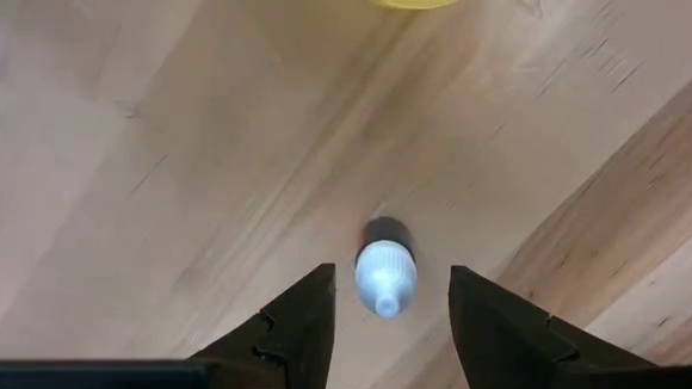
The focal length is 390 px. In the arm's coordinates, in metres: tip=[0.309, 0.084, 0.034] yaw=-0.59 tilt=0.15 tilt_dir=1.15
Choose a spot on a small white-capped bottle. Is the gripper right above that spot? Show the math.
Small white-capped bottle: at (385, 275)
Going straight down, the gripper lands at: (399, 285)
Gap right in the picture ≈ -0.003 m
Gap up in the picture ≈ 0.005 m
Picture right, in the arm's axes = (cos(yaw), sin(yaw)) = (cos(-0.59), sin(-0.59)) = (0.831, -0.556)
Picture up, in the arm's axes = (-sin(yaw), cos(yaw)) = (0.556, 0.831)
Move = gap right · picture right + gap up · picture up = -0.003 · (0.831, -0.556) + 0.005 · (0.556, 0.831) = (0.000, 0.006) m
New position = tip + move = (0.309, 0.084) + (0.000, 0.006) = (0.309, 0.090) m
Length of the move = √(0.000² + 0.006²) = 0.006 m
Lined up (within 0.02 m)? 0.006 < 0.02, so yes
